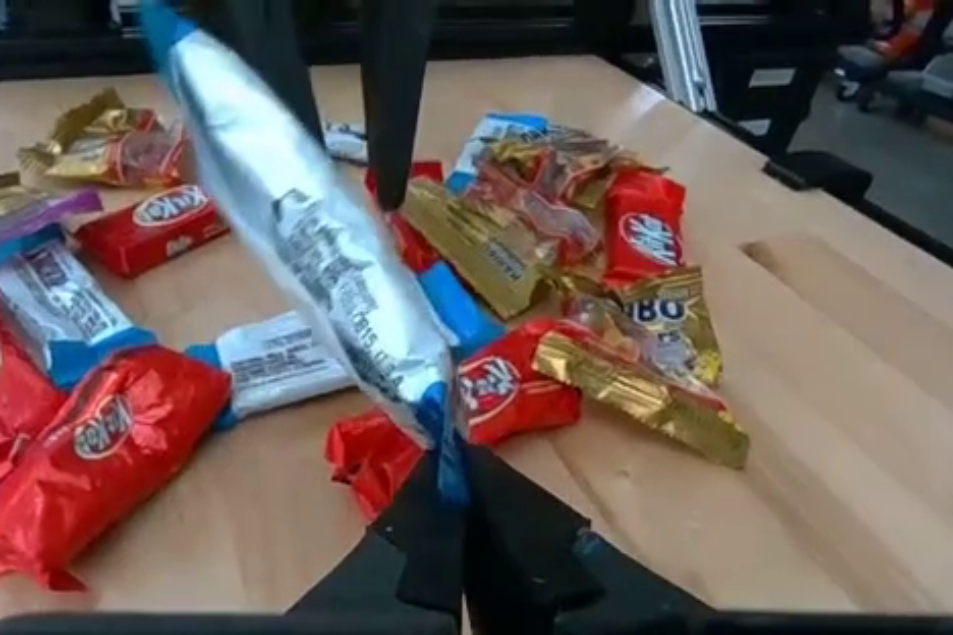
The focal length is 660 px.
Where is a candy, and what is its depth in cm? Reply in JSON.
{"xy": [110, 450], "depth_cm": 16.0}
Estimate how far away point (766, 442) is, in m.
0.201
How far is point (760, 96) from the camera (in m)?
0.548
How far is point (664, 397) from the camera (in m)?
0.193
